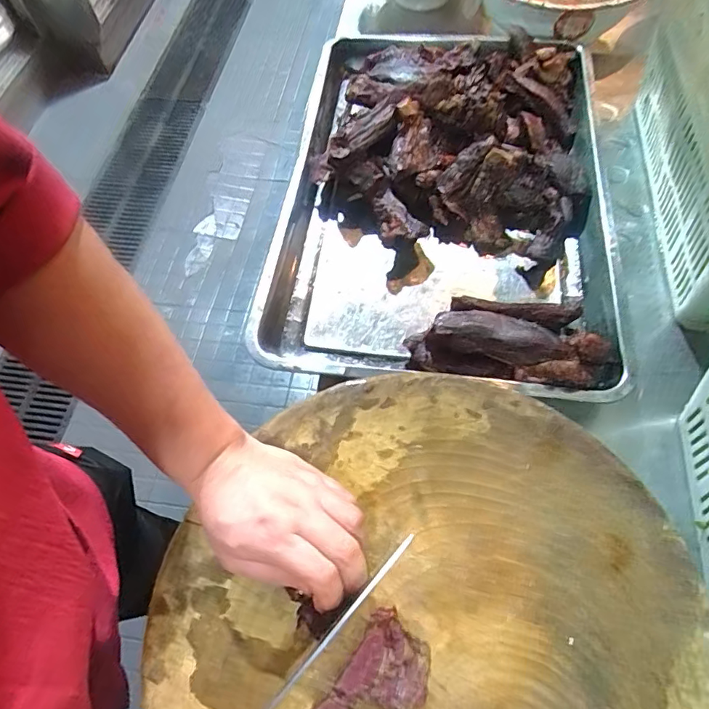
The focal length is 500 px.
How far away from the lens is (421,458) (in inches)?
16.91

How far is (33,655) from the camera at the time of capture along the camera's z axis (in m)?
0.240

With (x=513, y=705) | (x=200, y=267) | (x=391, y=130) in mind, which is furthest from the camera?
(x=200, y=267)

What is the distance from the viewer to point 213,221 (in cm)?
181.2

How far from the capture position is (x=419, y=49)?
760 millimetres

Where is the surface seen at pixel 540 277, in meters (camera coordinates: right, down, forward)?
(0.231, -0.095, 0.618)

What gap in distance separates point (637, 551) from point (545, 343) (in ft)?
0.642

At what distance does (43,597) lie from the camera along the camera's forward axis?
0.826 feet

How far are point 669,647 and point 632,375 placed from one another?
0.238 m

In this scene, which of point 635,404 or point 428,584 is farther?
point 635,404

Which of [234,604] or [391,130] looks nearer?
[234,604]

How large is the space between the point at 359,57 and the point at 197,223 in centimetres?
112.1

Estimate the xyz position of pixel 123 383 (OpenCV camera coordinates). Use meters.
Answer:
(-0.155, 0.019, 0.337)

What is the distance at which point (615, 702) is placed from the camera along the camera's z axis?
342 mm

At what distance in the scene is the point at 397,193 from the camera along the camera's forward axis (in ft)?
2.101

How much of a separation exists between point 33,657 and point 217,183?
195.1cm

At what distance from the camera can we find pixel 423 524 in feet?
1.337

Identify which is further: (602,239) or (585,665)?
(602,239)

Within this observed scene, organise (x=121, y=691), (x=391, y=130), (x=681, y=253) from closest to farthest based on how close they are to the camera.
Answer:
(x=121, y=691) → (x=681, y=253) → (x=391, y=130)

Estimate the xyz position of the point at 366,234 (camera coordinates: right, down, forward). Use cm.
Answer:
(1.6, -15.7, 65.4)

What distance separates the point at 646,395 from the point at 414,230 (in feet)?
1.088

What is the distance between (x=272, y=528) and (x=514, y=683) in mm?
204

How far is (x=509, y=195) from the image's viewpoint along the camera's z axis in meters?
0.645
